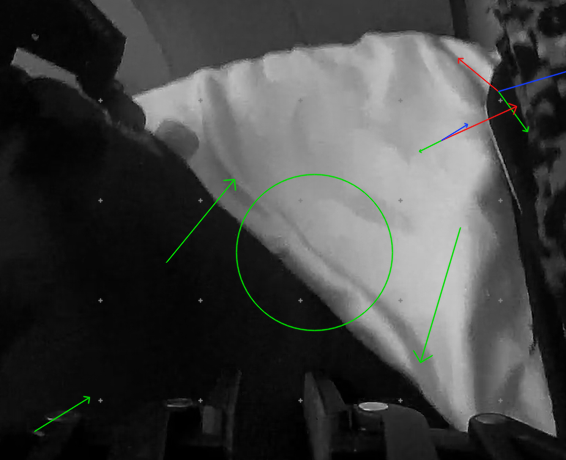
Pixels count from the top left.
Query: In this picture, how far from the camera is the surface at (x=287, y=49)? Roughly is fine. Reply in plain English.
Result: 38 cm from the camera.
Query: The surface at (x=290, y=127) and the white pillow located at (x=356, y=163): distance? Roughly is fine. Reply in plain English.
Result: About 5 cm, straight-line.
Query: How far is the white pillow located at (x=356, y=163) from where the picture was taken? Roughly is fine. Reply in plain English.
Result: Looks like 27 cm.
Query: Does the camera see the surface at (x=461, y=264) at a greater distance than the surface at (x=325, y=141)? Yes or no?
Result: No.
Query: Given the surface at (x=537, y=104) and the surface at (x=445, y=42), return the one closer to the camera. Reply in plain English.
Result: Going with the surface at (x=537, y=104).
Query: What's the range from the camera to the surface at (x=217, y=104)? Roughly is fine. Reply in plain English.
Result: 35 cm from the camera.
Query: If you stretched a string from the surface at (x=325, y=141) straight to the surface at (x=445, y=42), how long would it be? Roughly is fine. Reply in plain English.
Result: Around 12 cm.
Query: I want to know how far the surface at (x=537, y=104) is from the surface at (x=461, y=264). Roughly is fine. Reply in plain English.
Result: Roughly 7 cm in a straight line.
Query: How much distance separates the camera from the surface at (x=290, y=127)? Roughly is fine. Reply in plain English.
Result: Maybe 31 cm.
